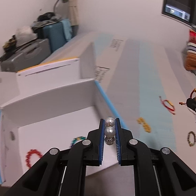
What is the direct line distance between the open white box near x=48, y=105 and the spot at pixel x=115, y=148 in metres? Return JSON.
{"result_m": 0.244}
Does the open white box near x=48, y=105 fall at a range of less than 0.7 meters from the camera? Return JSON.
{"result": true}
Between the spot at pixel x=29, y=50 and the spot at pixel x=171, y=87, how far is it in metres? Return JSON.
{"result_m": 1.012}
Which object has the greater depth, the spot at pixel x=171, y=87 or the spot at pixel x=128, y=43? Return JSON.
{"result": "spot at pixel x=128, y=43"}
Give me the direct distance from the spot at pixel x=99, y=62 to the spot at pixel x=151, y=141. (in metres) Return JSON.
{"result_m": 0.555}
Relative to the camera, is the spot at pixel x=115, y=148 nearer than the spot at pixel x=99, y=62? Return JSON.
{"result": true}
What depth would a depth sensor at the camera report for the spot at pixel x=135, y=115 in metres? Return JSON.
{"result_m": 0.366}
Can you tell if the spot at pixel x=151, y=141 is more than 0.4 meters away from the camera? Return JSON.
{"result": false}
